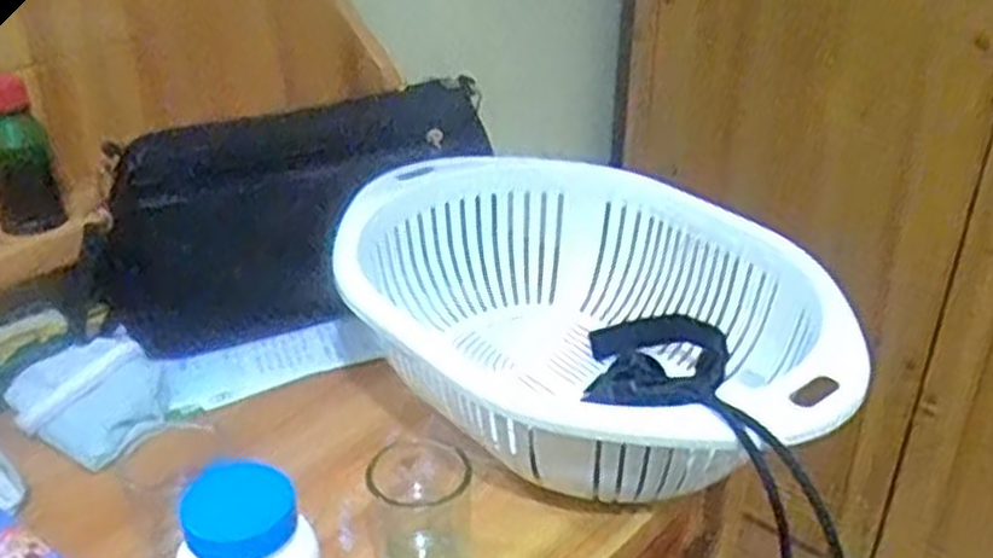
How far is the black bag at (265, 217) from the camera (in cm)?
69.4
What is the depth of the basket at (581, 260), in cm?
59.6
